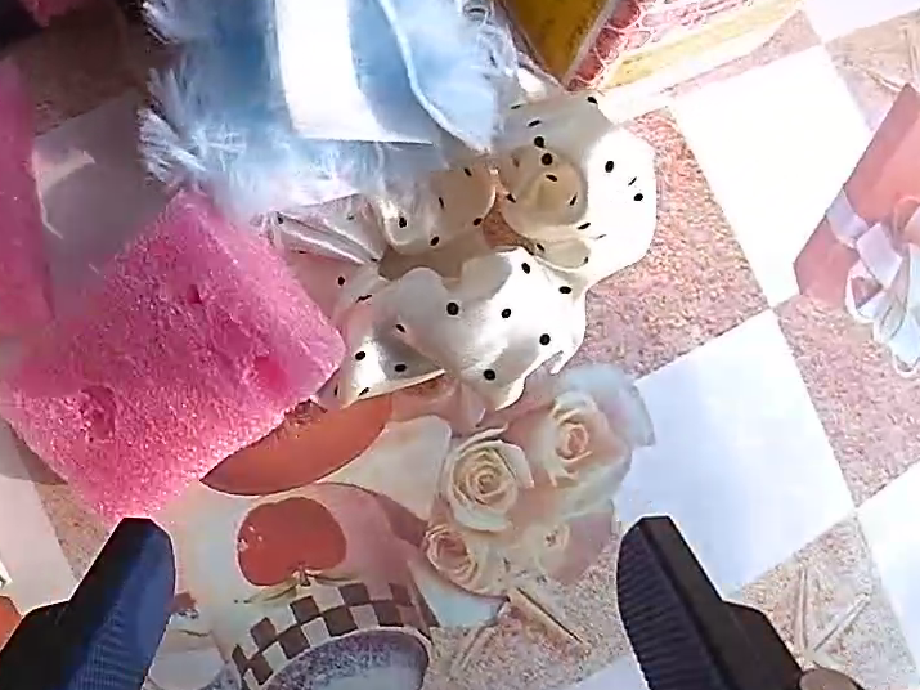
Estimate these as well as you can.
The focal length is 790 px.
Poking the pink sponge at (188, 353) so it moves toward the image's vertical centre line: left or right side? -> Left
Which side should I shove the pink sponge from, left or right, so it slides out of the frame across the more distant side edge? -> Left
